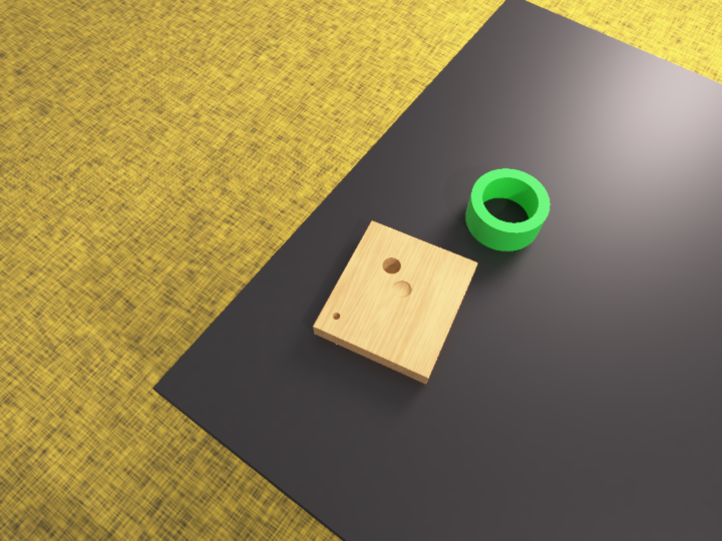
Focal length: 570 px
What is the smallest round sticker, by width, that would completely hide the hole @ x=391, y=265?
2.5 cm
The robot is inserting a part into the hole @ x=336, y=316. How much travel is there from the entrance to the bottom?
0.9 cm
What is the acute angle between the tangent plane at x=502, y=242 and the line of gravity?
0°
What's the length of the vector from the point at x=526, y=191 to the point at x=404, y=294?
23.3 cm
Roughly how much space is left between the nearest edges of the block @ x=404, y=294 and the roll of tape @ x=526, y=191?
4.5 cm
